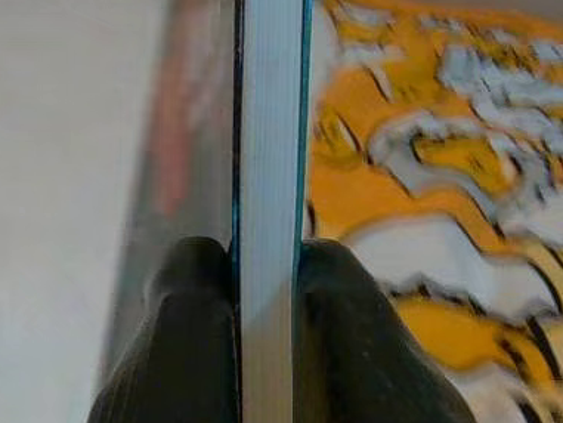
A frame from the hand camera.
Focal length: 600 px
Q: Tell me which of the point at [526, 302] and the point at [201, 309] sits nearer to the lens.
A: The point at [201, 309].
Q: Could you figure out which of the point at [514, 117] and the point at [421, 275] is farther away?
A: The point at [514, 117].
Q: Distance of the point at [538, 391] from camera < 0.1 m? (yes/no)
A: No.
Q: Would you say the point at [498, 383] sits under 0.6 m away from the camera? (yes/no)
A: Yes.
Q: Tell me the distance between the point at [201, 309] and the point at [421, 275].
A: About 0.327 m.
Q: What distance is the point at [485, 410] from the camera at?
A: About 0.289 m.
